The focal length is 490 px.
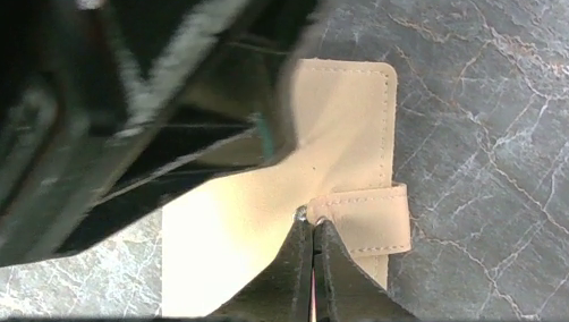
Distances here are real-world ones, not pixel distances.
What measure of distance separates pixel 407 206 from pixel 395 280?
30mm

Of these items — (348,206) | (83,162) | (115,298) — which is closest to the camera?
(83,162)

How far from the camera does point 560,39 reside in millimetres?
167

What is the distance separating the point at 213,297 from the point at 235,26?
13.2 cm

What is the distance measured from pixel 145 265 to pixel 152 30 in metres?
0.135

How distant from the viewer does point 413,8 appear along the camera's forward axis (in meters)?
0.174

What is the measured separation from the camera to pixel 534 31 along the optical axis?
0.552 feet

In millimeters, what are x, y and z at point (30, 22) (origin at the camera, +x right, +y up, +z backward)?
(-36, 20, -72)

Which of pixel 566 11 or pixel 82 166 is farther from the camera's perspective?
pixel 566 11

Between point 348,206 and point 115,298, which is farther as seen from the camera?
point 115,298

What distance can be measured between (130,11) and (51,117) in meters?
0.019

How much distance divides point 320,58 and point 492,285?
0.331 feet

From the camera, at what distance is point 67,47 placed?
2.61 inches

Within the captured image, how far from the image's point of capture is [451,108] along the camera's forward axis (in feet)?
0.560

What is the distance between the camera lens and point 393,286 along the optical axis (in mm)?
170

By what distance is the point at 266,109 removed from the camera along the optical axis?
0.357 feet

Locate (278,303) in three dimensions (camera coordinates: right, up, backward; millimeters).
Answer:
(-1, -25, -85)

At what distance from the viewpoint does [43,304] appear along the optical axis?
7.28 inches

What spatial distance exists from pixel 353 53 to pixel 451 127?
4.4cm

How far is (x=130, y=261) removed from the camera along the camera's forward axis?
7.15 inches

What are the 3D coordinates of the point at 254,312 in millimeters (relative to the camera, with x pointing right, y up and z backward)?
(-5, -25, -80)

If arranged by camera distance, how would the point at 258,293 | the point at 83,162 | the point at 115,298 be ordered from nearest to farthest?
1. the point at 83,162
2. the point at 258,293
3. the point at 115,298

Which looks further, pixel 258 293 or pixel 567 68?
pixel 567 68
